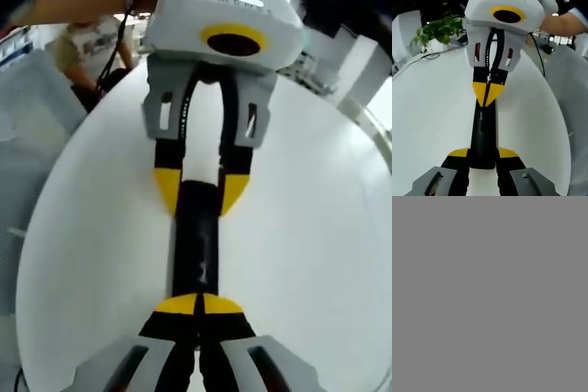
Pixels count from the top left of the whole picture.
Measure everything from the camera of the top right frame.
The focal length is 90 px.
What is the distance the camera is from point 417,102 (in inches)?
7.07

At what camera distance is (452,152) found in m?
0.075

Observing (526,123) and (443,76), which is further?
(443,76)

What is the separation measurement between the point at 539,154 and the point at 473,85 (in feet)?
0.509

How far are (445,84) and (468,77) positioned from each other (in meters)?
0.070

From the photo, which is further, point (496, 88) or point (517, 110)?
point (517, 110)

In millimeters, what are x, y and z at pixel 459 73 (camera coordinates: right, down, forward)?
(-96, -78, 258)

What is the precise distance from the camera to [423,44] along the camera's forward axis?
1.357 feet

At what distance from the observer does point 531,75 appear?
0.258 meters

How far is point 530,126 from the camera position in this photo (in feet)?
0.465

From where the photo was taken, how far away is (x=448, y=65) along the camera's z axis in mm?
316

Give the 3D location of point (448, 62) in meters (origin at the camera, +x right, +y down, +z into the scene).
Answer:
(-0.180, -0.163, 0.336)

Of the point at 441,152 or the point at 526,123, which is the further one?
the point at 526,123

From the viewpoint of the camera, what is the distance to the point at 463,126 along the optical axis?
0.142 meters

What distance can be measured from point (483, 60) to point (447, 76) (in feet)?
0.655

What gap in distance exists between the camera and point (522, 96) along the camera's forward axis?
0.628ft

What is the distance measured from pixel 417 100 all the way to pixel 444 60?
0.265m

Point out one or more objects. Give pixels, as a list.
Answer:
- white square pillar [406, 30]
